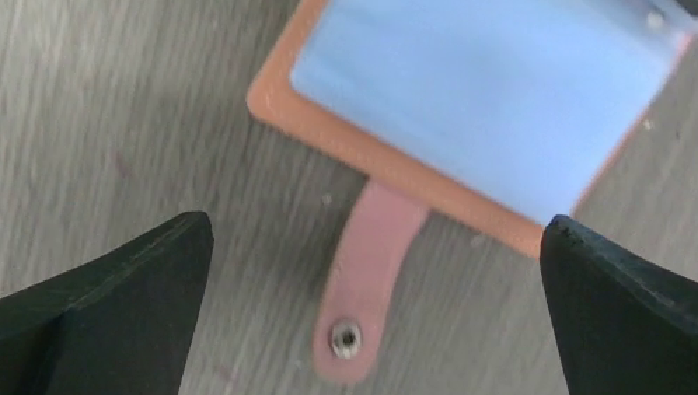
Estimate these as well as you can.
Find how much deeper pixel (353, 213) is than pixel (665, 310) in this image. Around 8.9 cm
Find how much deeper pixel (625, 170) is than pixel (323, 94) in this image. Around 3.4 cm
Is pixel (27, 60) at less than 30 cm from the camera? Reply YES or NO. YES
